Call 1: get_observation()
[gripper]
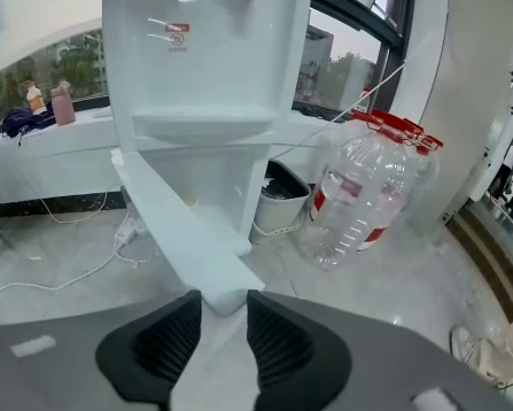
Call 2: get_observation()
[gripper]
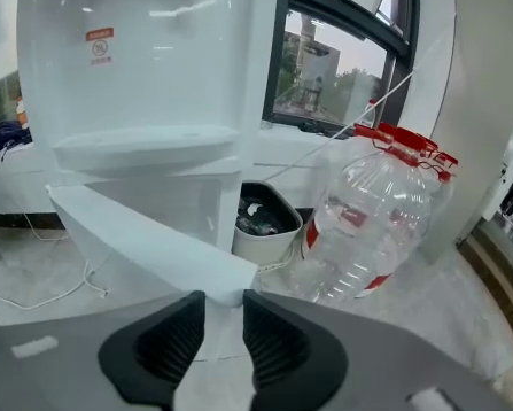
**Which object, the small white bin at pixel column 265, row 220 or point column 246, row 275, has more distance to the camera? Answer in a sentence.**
Between the small white bin at pixel column 265, row 220 and point column 246, row 275, the greater distance from the camera belongs to the small white bin at pixel column 265, row 220.

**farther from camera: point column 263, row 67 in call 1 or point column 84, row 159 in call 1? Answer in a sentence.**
Of point column 263, row 67 in call 1 and point column 84, row 159 in call 1, the more remote from the camera is point column 84, row 159 in call 1.

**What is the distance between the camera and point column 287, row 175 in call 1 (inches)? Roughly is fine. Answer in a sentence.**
The estimated depth of point column 287, row 175 in call 1 from the camera is 26 inches.

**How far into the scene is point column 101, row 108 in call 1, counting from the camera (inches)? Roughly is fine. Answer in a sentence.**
From the lens, point column 101, row 108 in call 1 is about 20 inches away.

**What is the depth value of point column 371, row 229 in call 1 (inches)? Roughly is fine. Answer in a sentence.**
The image puts point column 371, row 229 in call 1 at a depth of 18 inches.

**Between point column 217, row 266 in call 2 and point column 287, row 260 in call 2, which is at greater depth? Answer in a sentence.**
Between point column 217, row 266 in call 2 and point column 287, row 260 in call 2, the one lying at greater depth is point column 287, row 260 in call 2.

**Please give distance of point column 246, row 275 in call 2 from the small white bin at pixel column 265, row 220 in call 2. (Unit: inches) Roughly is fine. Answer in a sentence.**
A straight line from point column 246, row 275 in call 2 to the small white bin at pixel column 265, row 220 in call 2 would be 17 inches long.

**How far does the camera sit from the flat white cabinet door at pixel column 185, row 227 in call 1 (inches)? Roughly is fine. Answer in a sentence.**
The distance between the camera and the flat white cabinet door at pixel column 185, row 227 in call 1 comes out to 5 inches.

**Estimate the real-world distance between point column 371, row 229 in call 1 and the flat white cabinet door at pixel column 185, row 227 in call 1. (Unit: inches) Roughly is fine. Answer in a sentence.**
The distance of point column 371, row 229 in call 1 from the flat white cabinet door at pixel column 185, row 227 in call 1 is about 19 inches.

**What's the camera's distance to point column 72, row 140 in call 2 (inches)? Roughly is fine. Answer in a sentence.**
The depth at point column 72, row 140 in call 2 is 5 inches.

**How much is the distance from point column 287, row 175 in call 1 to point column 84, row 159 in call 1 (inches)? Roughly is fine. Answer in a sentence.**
Measured point to point, point column 287, row 175 in call 1 and point column 84, row 159 in call 1 are 30 inches apart.

